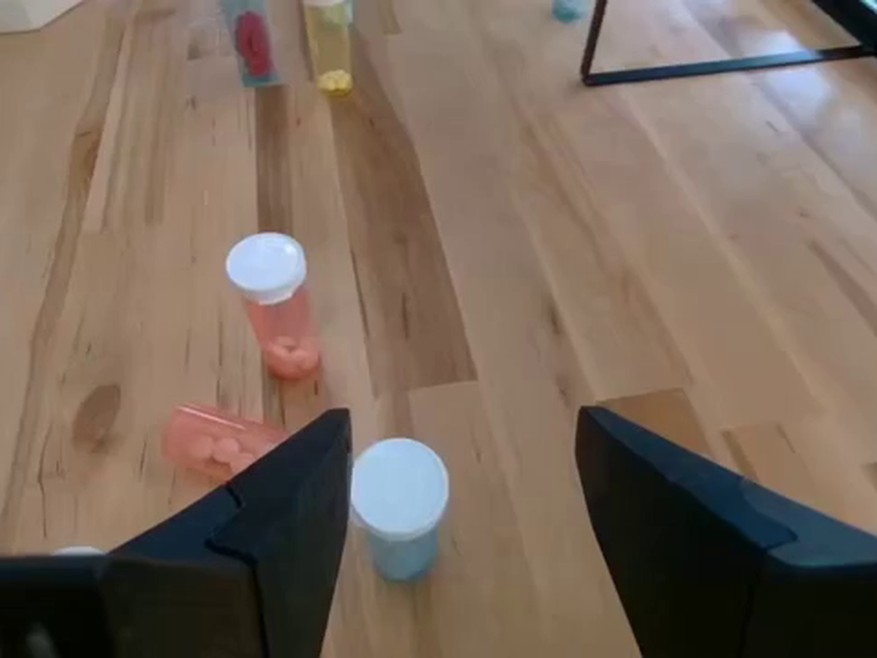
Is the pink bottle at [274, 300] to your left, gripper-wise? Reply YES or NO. YES.
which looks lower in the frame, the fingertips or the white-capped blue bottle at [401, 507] The white-capped blue bottle at [401, 507].
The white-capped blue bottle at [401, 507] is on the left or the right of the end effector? left
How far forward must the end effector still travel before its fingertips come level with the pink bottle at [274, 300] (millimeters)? 94
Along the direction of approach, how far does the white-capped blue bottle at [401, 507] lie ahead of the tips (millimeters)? 29
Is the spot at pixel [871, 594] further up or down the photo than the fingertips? Down.
